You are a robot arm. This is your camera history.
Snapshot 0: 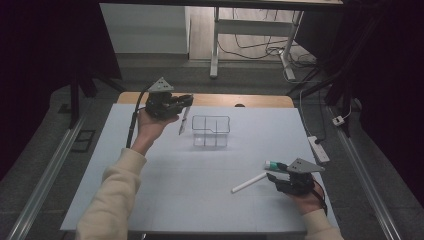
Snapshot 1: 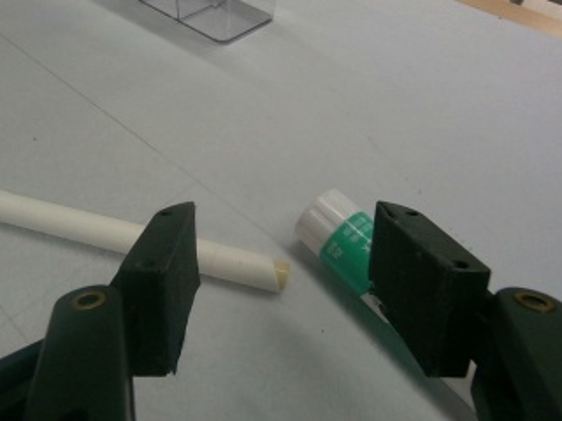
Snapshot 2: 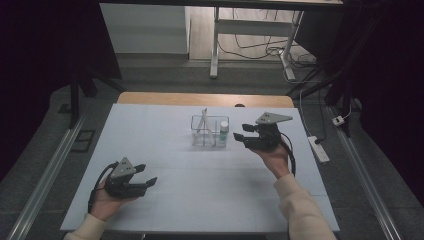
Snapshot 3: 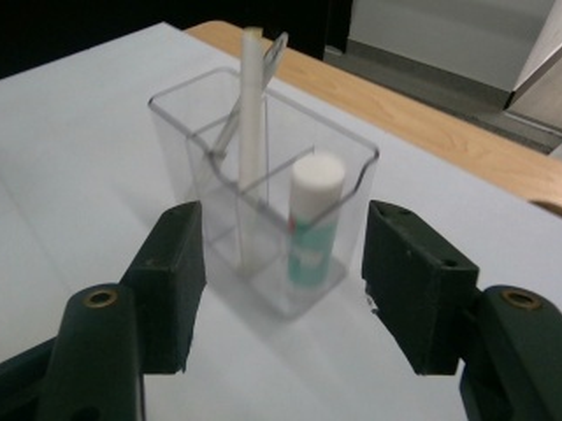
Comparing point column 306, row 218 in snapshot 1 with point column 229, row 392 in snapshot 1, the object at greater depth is point column 306, row 218 in snapshot 1.
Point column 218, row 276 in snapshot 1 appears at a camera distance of 14 cm.
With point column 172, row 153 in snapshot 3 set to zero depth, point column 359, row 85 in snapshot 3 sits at 24 cm.
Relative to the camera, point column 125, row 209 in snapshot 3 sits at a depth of 30 cm.
